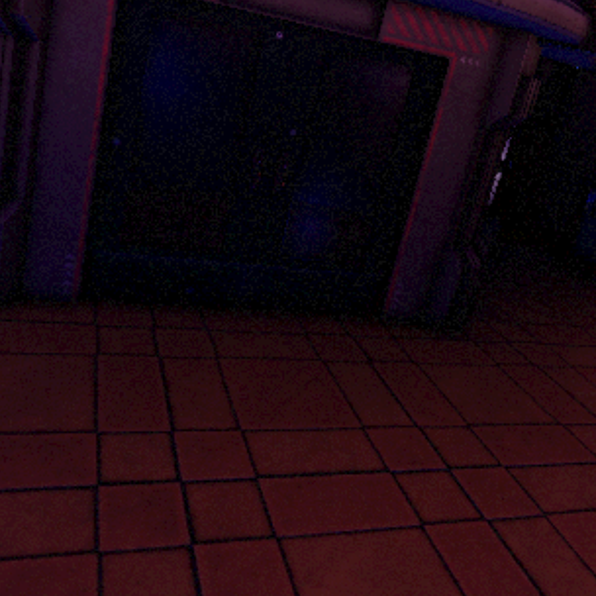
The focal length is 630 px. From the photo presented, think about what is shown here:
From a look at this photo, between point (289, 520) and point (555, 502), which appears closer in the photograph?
point (289, 520)

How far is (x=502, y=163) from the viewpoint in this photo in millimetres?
9427

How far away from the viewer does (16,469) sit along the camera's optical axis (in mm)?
3545

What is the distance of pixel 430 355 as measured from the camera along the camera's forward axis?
580 cm

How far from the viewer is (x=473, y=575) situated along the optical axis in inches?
140

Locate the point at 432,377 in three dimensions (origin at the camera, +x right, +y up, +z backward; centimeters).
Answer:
(114, -63, -544)

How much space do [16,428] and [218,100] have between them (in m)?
2.80

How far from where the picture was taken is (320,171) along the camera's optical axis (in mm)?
5517

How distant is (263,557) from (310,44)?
3.74m

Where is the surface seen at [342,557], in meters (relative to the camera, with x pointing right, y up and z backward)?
(0.23, -1.30, -3.47)

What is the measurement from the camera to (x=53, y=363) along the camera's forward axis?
4.47m

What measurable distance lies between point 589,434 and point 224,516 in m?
3.13

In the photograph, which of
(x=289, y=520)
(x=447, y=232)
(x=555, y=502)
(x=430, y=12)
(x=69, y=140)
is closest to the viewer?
(x=289, y=520)

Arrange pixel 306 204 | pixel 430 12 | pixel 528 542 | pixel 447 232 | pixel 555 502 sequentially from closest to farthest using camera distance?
pixel 528 542 < pixel 555 502 < pixel 430 12 < pixel 306 204 < pixel 447 232

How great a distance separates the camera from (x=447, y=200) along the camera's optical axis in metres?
5.89

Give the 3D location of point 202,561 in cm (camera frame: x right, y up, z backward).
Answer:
(-45, -124, -327)

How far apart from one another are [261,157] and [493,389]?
2791 millimetres

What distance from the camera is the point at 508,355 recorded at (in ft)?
20.2

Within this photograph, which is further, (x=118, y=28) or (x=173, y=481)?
(x=118, y=28)

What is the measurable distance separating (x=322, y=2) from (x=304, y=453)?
3418 millimetres

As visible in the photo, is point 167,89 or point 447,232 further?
point 447,232

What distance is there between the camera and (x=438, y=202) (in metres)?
5.87

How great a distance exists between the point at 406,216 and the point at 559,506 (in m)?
2.74
